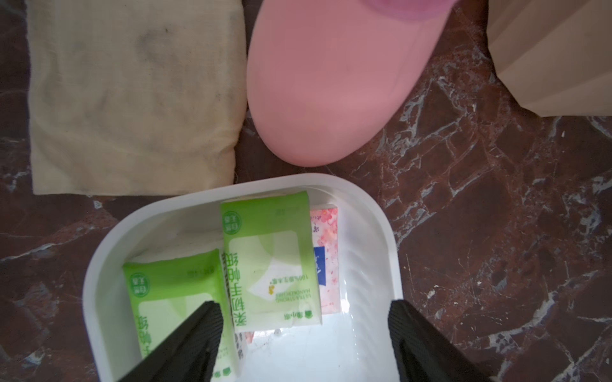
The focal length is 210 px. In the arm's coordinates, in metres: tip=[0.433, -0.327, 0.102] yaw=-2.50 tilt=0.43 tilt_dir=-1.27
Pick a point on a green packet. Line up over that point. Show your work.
Green packet: at (268, 259)
Spot straight below the gripper: (297, 283)
Gap right in the image ≈ -0.016 m
Gap up in the image ≈ 0.013 m
Image right, in the arm's axes = (cos(yaw), sin(yaw)) = (cos(-2.50), sin(-2.50)) = (-0.801, -0.598)
Image up, in the arm's axes = (-sin(yaw), cos(yaw)) = (0.598, -0.801)
Move = gap right * image right + gap up * image up = -0.016 * (-0.801, -0.598) + 0.013 * (0.598, -0.801) = (0.021, -0.001) m
Goal = tip + move = (0.433, -0.327) + (0.021, -0.001) = (0.454, -0.328) m
Length of the move = sqrt(0.021^2 + (-0.001)^2) = 0.021 m
Lined up before moving (within 0.02 m)? 0.021 >= 0.02, so no
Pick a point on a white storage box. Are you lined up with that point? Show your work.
White storage box: at (343, 349)
Spot straight below the gripper: (297, 283)
Gap right in the image ≈ 0.048 m
Gap up in the image ≈ -0.090 m
Image right, in the arm's axes = (cos(yaw), sin(yaw)) = (cos(-2.50), sin(-2.50)) = (-0.801, -0.598)
Image up, in the arm's axes = (-sin(yaw), cos(yaw)) = (0.598, -0.801)
Move = gap right * image right + gap up * image up = 0.048 * (-0.801, -0.598) + (-0.090) * (0.598, -0.801) = (-0.092, 0.043) m
Goal = tip + move = (0.433, -0.327) + (-0.092, 0.043) = (0.341, -0.284) m
Length of the move = sqrt((-0.092)^2 + 0.043^2) = 0.102 m
Lined up (within 0.02 m)? 0.102 >= 0.02, so no
